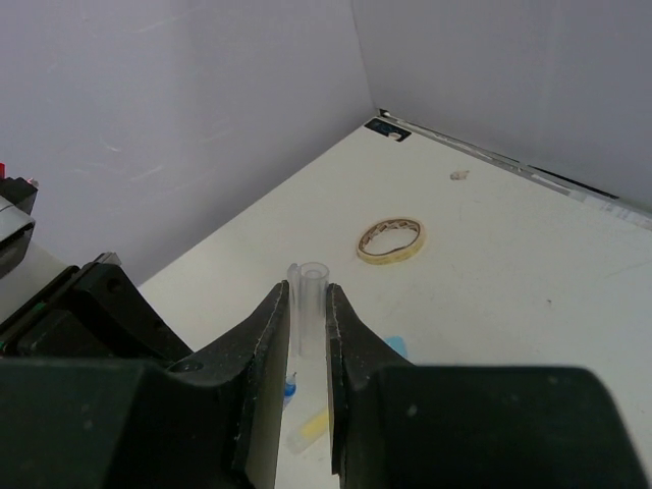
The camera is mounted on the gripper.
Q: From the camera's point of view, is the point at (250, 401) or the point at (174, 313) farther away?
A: The point at (174, 313)
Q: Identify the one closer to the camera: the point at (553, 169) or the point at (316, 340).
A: The point at (316, 340)
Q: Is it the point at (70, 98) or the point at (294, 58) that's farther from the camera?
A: The point at (294, 58)
